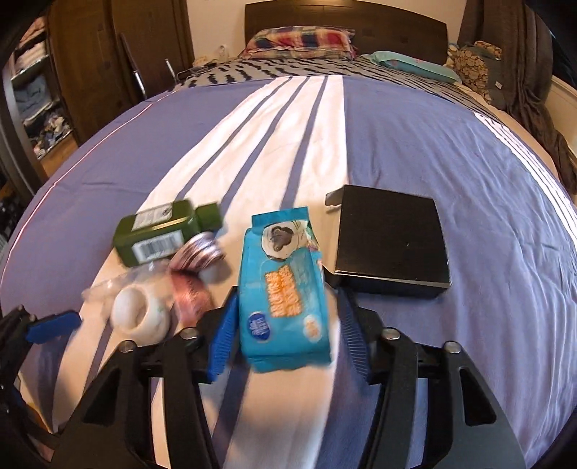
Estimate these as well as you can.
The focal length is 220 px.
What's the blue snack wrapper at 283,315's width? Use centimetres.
4.2 centimetres
